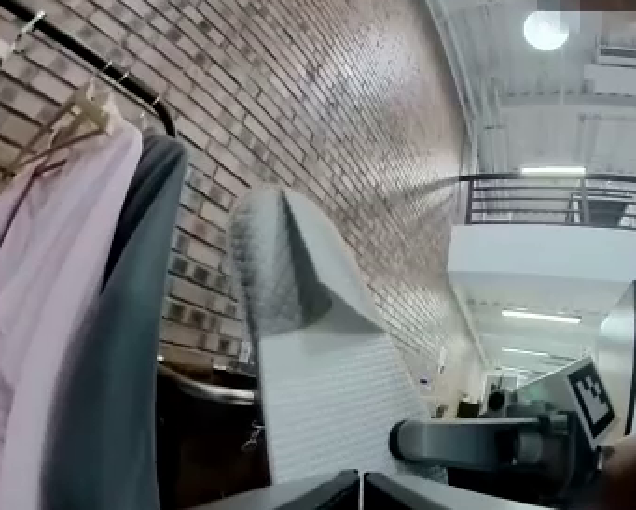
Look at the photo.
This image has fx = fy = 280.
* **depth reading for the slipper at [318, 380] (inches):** 6
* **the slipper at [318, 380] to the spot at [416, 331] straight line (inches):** 95
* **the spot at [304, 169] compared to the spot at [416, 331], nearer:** spot at [304, 169]
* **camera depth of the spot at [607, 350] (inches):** 48
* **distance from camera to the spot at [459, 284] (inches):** 133
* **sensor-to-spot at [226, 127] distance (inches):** 36
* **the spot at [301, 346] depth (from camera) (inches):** 6
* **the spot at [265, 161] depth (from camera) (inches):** 41
